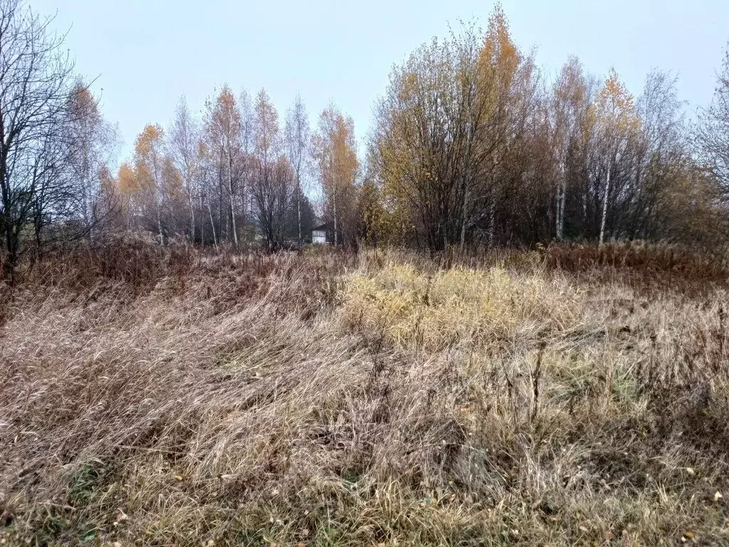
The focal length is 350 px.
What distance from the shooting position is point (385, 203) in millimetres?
13742

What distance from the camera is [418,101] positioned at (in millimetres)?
8641

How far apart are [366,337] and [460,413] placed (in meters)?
1.48

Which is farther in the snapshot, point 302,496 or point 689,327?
point 689,327

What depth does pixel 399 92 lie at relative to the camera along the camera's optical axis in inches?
369

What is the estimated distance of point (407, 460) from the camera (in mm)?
2094

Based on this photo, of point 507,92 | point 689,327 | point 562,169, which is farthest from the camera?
point 562,169

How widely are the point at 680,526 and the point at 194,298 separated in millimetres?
4908

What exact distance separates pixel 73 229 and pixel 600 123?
20.5 meters

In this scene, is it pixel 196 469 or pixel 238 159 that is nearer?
pixel 196 469

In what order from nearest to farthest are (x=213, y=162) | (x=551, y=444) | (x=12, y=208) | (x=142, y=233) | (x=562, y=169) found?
(x=551, y=444)
(x=12, y=208)
(x=142, y=233)
(x=562, y=169)
(x=213, y=162)

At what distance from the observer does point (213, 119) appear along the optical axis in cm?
1911

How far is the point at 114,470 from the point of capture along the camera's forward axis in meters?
2.08

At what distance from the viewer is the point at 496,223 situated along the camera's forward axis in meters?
14.0

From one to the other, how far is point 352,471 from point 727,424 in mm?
2462

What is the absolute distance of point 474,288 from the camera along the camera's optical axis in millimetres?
4828

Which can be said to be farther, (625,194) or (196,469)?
(625,194)

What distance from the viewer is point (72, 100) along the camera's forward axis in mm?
6574

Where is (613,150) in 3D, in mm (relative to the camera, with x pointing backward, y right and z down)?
(-16016, 11479, -5666)

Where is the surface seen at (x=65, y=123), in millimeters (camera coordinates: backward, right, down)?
(-6387, -5508, -2757)

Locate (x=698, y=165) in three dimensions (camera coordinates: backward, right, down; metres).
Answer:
(-10.62, 10.20, -3.30)

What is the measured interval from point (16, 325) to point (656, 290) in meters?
8.03

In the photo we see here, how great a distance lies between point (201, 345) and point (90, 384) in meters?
0.97
